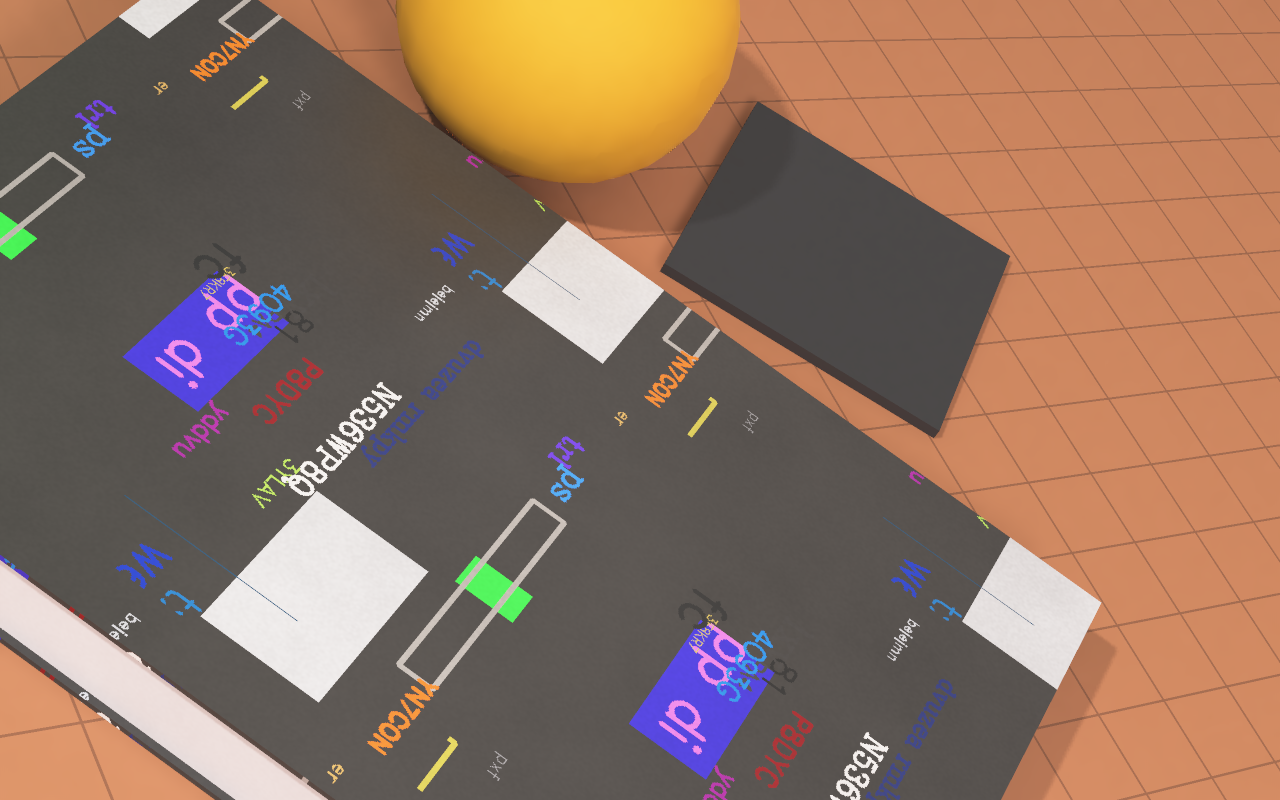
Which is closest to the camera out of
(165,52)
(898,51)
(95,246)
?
(95,246)

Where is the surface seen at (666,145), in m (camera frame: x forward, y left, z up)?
(0.519, -0.005, 0.048)

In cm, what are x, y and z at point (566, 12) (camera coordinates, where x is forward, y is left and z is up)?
(49.5, 1.3, 6.9)

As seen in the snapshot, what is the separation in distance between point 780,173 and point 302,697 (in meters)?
0.20

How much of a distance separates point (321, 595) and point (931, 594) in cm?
11.6

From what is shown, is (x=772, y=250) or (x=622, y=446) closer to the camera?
(x=622, y=446)

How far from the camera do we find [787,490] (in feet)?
1.60

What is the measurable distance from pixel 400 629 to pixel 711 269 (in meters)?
0.14

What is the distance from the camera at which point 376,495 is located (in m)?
0.45

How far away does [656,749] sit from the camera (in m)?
0.43

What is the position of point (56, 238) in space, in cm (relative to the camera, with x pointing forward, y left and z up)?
(45.2, 9.5, 2.6)

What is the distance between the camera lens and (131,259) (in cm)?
45.6

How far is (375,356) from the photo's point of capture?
1.526 feet

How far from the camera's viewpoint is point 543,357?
0.48 meters

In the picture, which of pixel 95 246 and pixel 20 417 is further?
pixel 95 246

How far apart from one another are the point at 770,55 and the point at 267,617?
0.739ft

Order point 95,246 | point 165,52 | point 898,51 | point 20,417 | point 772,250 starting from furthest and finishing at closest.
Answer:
point 898,51
point 772,250
point 165,52
point 95,246
point 20,417

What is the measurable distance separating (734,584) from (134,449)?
0.10 metres

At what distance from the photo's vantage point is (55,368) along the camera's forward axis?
1.423 ft

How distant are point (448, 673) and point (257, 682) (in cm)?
3.2

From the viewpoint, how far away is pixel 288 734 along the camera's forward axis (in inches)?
16.03

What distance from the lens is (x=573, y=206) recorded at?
53.9cm

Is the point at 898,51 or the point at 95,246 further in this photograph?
the point at 898,51
